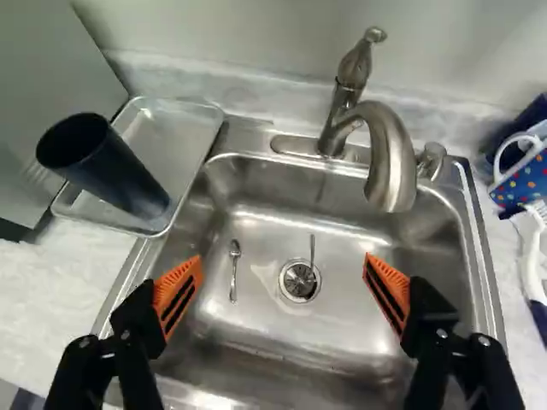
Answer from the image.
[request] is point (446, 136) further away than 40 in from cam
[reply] no
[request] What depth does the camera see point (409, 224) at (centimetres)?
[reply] Around 49.3 cm.
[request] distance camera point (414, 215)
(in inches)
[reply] Looks like 18.5 in.
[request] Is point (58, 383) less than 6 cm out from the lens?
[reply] no
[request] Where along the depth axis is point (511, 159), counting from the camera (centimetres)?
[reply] Point (511, 159) sits about 37.8 cm away.
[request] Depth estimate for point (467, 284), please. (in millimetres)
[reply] About 351 mm from the camera.
